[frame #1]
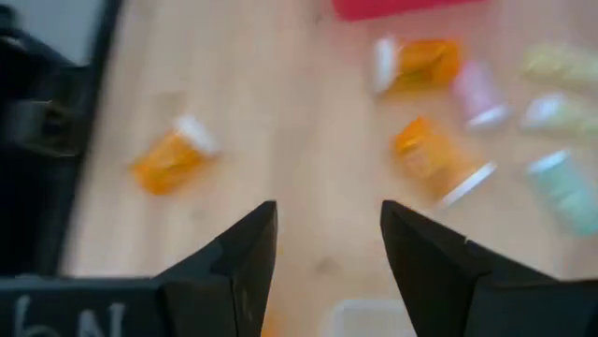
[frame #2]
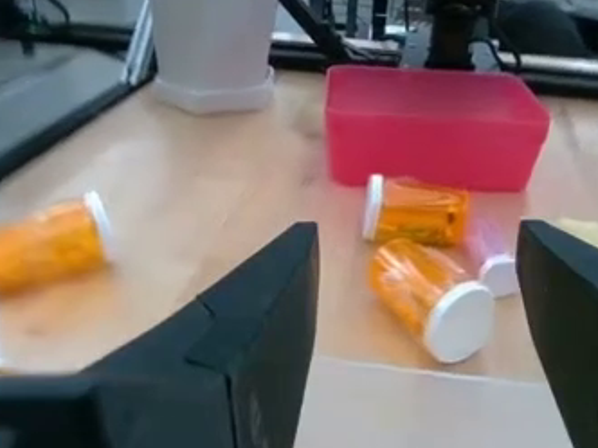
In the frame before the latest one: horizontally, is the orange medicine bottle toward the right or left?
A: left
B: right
A
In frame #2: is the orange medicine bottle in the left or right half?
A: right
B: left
A
